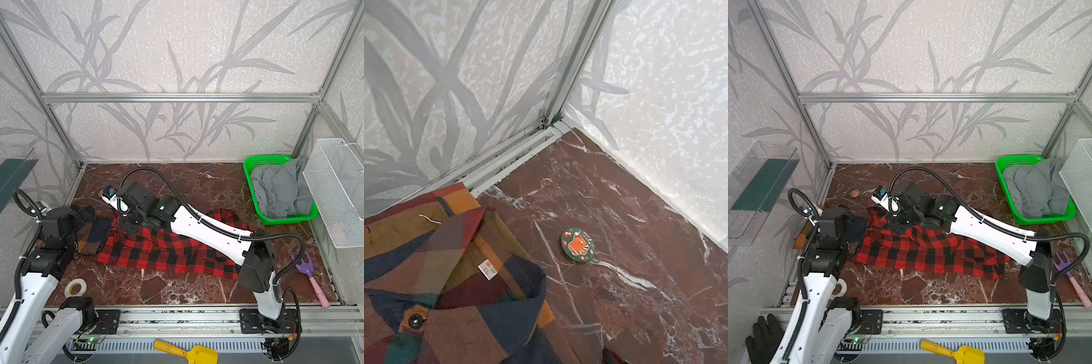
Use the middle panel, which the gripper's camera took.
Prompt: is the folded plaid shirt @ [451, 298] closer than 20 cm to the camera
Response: No

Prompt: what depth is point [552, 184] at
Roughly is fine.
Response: Approx. 49 cm

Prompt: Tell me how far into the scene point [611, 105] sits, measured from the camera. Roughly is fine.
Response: Approx. 60 cm

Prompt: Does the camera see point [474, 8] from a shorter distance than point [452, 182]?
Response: Yes

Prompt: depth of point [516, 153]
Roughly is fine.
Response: Approx. 53 cm

